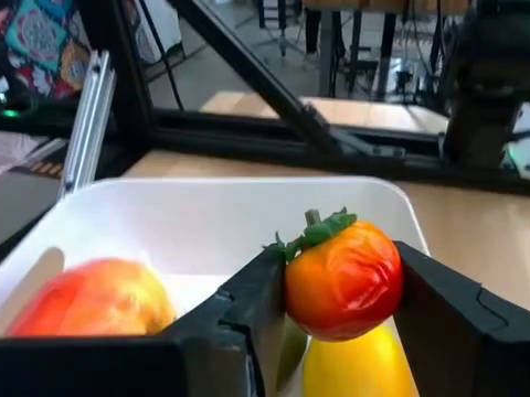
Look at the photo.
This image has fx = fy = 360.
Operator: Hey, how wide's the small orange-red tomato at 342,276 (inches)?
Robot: 1.2
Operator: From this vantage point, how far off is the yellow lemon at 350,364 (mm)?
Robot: 153
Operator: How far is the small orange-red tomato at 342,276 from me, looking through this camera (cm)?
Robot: 8.8
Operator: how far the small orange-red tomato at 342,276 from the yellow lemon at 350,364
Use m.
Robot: 0.084
